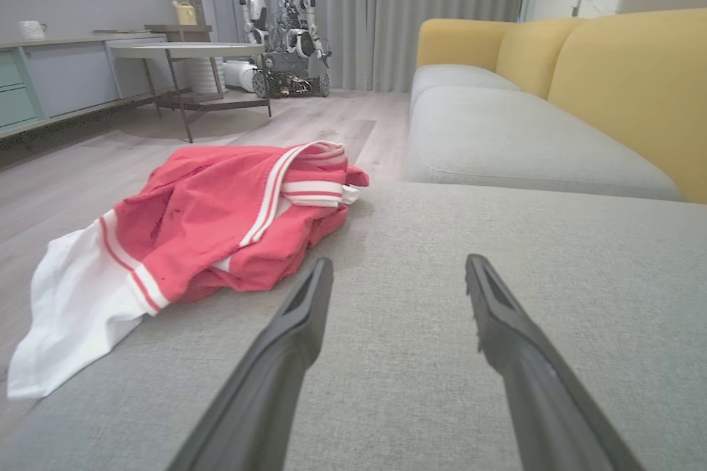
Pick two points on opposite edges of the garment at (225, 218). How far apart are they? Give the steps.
True size: about 28.8 cm
Edges: (31, 312), (348, 159)
Size in pixels = sqrt((348 - 31)^2 + (312 - 159)^2) = 352 px
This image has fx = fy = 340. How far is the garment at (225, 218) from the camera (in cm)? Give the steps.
Depth = focal length * true size / size in pixels = 340 * 28.8 / 352 = 27.8 cm
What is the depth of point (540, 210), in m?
0.428
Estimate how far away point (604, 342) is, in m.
0.245
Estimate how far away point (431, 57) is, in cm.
272.6
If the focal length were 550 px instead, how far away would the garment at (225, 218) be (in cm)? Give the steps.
Depth = focal length * true size / size in pixels = 550 * 28.8 / 352 = 45.0 cm
